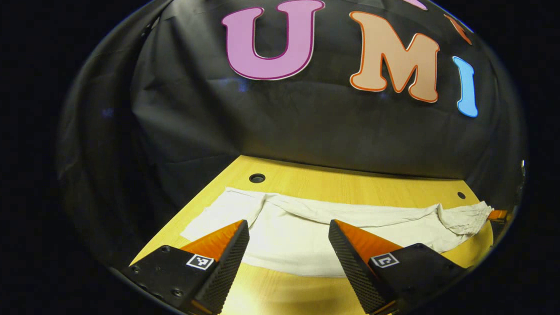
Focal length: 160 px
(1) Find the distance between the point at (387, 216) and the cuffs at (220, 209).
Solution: I'd say 43.0 cm.
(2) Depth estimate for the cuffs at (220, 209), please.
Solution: 37.5 cm, roughly.
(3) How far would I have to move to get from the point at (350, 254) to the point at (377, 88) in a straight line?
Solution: Around 41.3 cm, point to point.
